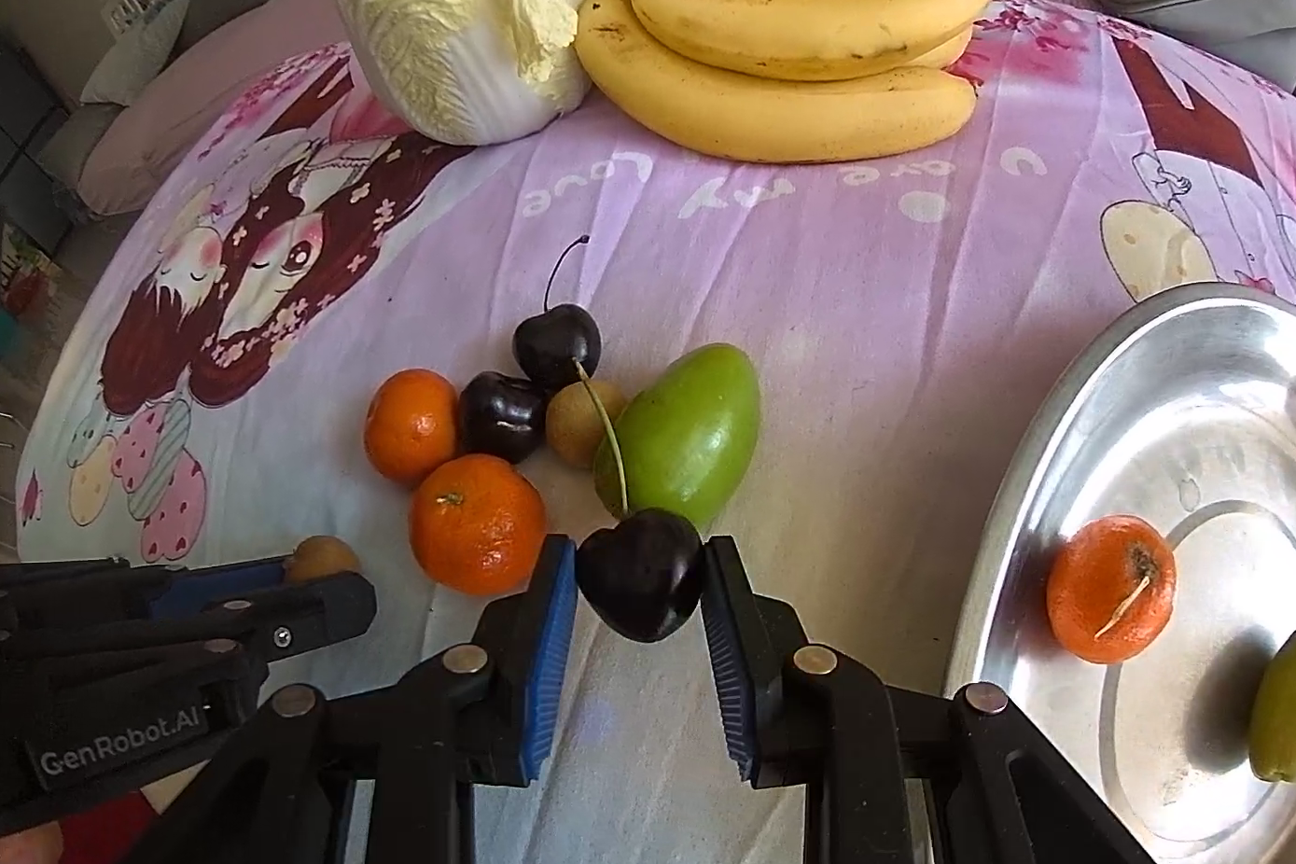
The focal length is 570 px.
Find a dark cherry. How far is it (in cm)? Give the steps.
Position in the image: (641, 585)
Edges: (593, 609), (700, 538)
Apparent span = sqrt((700 - 593)^2 + (609 - 538)^2) = 128 px
Actual span: about 2.7 cm
Depth = focal length * actual span / apparent span = 570 * 2.7 / 128 = 12.0 cm
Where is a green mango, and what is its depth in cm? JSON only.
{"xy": [692, 434], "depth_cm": 14.0}
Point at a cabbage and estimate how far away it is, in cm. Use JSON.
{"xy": [450, 14], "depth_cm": 16.9}
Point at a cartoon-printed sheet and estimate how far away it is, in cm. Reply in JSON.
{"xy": [809, 303], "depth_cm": 17.5}
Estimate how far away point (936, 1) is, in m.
0.154
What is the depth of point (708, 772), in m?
0.124
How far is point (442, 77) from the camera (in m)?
0.203
